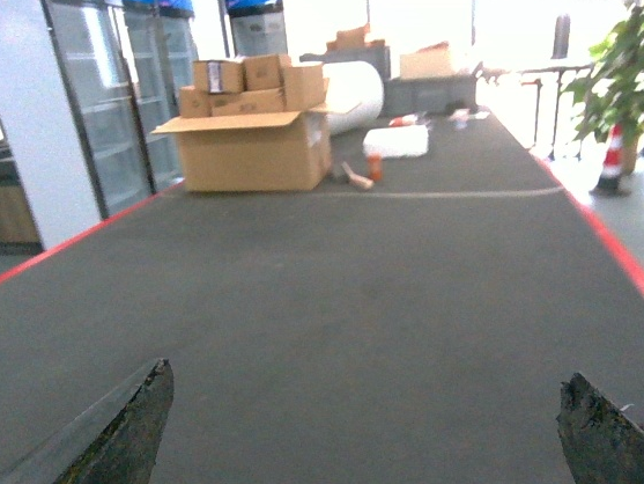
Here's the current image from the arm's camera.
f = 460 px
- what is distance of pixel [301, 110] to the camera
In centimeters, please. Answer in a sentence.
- The range from the camera to pixel [301, 110] is 138.9 centimeters.
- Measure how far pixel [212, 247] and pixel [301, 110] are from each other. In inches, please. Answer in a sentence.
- The real-world distance between pixel [212, 247] and pixel [301, 110] is approximately 21.1 inches.
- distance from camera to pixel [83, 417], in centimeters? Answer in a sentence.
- Pixel [83, 417] sits 7.8 centimeters from the camera.
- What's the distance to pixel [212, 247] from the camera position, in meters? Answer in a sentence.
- The range from the camera to pixel [212, 247] is 1.106 meters.
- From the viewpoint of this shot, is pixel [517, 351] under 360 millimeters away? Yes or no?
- no
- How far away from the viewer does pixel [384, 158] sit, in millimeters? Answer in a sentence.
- The z-distance from the camera to pixel [384, 158] is 1869 millimeters.
